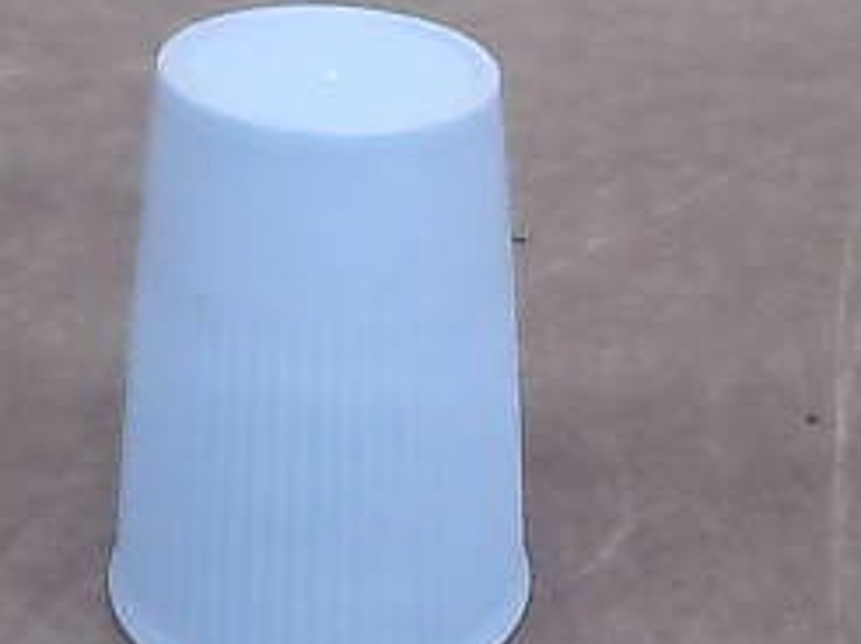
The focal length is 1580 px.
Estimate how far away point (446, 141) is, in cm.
24.9
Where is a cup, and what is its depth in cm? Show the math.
Pixel: (316, 558)
Edge pixels: (131, 358), (516, 358)
Size in the image = 516 - 131 = 385 px
True size ≈ 6.7 cm
Depth = focal length · true size / size in the image = 1580 · 6.7 / 385 = 27.5 cm
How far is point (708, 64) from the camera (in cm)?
57.8
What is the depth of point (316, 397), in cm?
25.7
